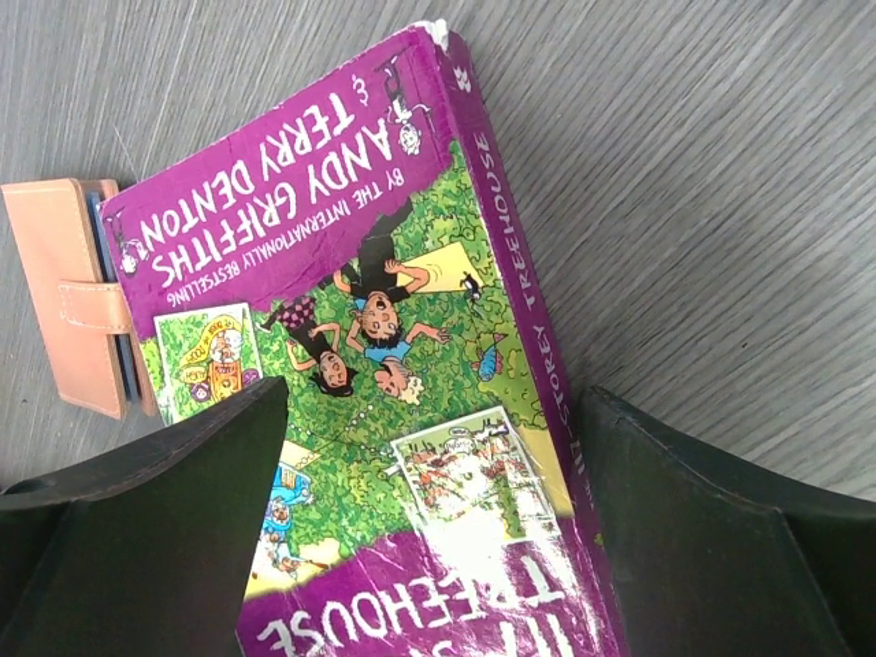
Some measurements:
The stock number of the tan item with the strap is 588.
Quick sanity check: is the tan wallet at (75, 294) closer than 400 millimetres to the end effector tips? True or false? true
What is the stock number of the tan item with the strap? 588
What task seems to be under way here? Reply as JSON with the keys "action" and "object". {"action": "grasping", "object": "book"}
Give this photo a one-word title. Treehouse
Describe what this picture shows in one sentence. Two dark gripper fingers are on either side of a purple and green illustrated book, with a tan wallet-like item partly beneath it on a grey wood-grain surface.
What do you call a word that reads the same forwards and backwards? A palindrome
